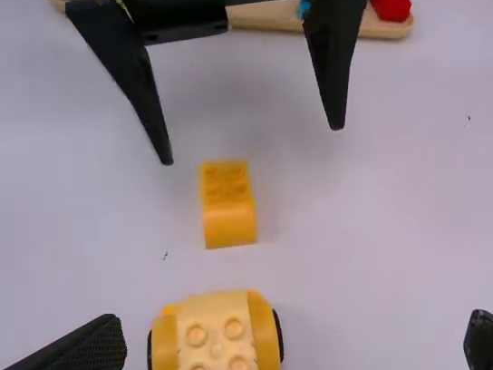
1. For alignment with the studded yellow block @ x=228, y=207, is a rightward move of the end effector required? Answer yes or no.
no
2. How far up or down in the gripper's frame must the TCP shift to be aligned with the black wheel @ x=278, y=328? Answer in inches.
down 2.3 in
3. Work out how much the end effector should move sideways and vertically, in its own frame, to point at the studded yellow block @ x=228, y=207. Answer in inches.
left 1.5 in; down 0.9 in
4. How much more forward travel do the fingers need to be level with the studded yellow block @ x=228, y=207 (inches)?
4.6 in
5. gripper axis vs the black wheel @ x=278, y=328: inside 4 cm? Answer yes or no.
no
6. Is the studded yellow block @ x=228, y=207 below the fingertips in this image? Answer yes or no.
no
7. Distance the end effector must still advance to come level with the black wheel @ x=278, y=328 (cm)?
5.9 cm
